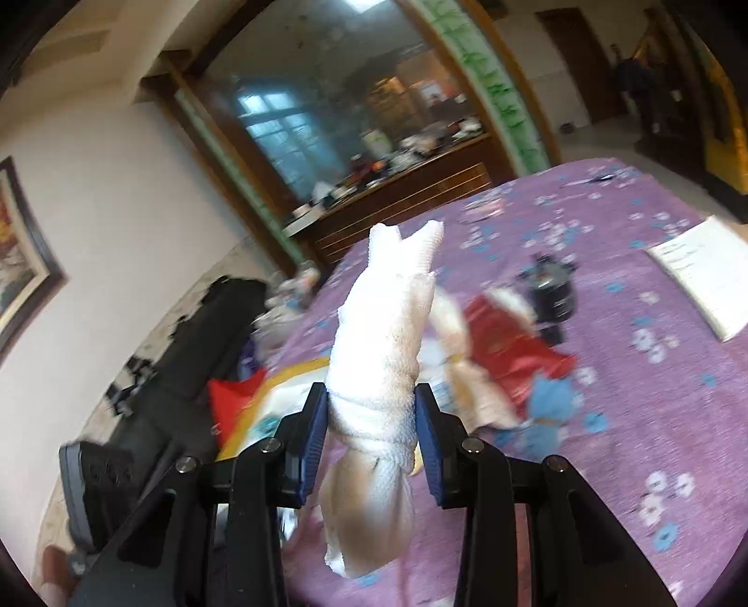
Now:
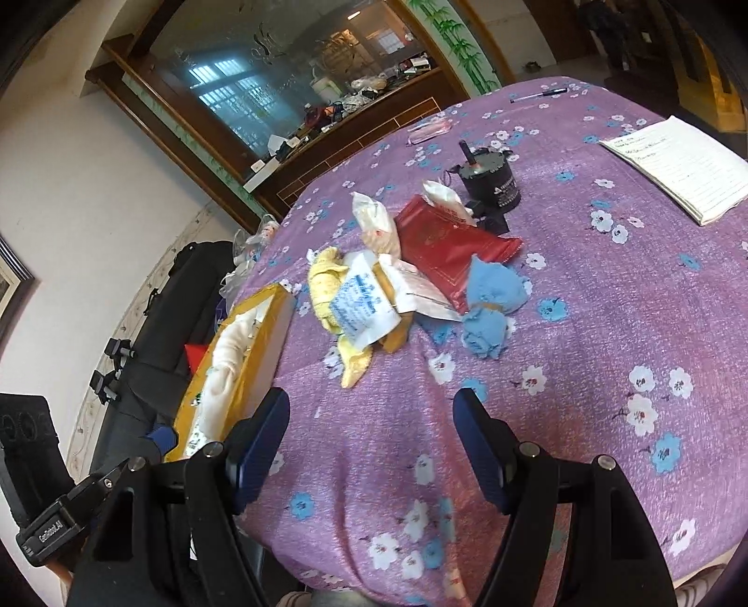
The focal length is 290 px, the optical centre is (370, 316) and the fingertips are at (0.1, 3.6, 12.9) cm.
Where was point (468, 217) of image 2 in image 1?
[529, 326]
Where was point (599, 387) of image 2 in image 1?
[624, 488]
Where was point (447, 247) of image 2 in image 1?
[512, 357]
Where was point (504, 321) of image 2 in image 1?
[559, 435]
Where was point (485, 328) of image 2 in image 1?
[543, 441]
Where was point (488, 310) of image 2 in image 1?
[547, 425]
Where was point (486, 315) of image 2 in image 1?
[545, 430]
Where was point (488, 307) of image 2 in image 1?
[547, 422]
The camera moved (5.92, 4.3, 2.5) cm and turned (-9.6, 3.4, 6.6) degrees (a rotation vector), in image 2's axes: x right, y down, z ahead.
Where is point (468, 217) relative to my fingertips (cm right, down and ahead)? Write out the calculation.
Same point in image 1: (529, 326)
Lens distortion: too large to triangulate
Depth by eye ~ 25.3 cm
Right of the camera ~ 9.3 cm
Down from the camera ~ -9.4 cm
From the fingertips = (right, down, depth) - fingertips = (9.3, -9.4, 25.3) - (0.1, 3.6, 12.9) = (9.2, -13.0, 12.4) cm
Would the fingertips close on that exact spot? no
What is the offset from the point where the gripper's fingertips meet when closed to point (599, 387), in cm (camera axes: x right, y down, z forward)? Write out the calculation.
Same point in image 1: (624, 488)
Lens distortion: too large to triangulate
Depth by eye ~ 12.8 cm
Right of the camera ~ 13.6 cm
Down from the camera ~ 4.2 cm
From the fingertips = (right, down, depth) - fingertips = (13.6, 4.2, 12.8) - (0.1, 3.6, 12.9) = (13.5, 0.6, -0.1) cm
Would the fingertips close on that exact spot? no
